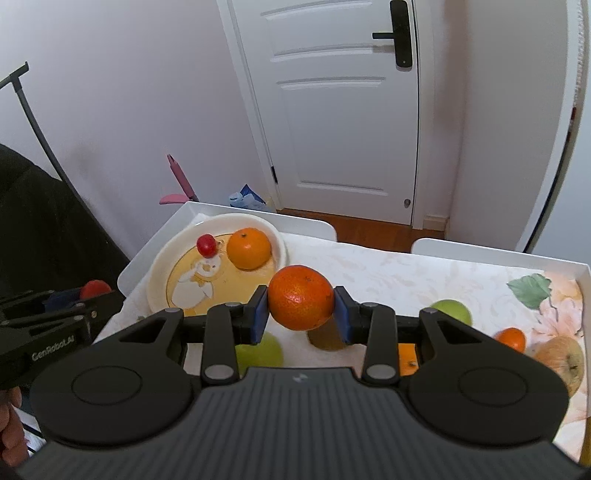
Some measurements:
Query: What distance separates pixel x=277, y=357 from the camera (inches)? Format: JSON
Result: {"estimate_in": 9.5}
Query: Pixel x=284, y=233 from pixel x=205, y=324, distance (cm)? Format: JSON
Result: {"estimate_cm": 32.0}
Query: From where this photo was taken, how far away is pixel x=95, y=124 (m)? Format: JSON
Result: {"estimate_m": 0.616}
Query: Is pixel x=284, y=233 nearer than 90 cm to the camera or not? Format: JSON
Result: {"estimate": true}
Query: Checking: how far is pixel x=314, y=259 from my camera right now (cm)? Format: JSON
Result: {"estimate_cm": 36.2}
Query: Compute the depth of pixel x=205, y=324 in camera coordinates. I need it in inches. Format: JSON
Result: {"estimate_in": 3.2}
